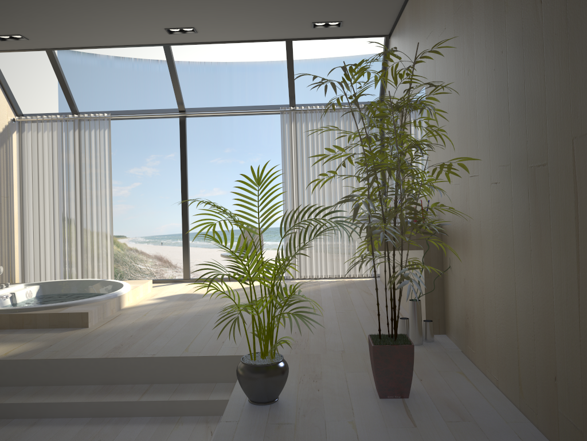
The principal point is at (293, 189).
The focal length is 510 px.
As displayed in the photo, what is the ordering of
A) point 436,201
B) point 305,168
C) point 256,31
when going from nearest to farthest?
point 436,201
point 256,31
point 305,168

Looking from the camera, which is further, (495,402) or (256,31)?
(256,31)

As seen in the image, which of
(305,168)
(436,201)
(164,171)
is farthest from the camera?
(164,171)

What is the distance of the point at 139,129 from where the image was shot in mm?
15836

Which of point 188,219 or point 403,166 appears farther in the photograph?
point 188,219

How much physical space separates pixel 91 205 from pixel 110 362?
337 centimetres

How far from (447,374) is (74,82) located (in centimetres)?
1472

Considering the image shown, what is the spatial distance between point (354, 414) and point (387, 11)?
380cm

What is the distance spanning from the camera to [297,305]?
4700 millimetres

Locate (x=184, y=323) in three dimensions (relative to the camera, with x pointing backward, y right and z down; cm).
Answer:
(-414, -89, 109)

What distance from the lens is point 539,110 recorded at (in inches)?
79.7

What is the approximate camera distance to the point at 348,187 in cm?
612

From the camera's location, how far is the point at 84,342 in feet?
12.0

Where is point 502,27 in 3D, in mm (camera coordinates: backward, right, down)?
(-2375, 978, -758)

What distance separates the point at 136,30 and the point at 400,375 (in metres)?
4.29

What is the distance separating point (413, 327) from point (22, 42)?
4935 mm

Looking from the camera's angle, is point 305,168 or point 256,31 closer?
point 256,31

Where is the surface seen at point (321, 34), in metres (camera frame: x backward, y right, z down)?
(-5.47, 0.30, -1.68)

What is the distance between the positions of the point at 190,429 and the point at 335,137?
3.98 m

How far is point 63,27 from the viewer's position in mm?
5031

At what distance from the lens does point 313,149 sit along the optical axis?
6113 mm

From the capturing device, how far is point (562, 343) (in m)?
1.89

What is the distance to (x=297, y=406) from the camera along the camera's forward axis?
2.41 m
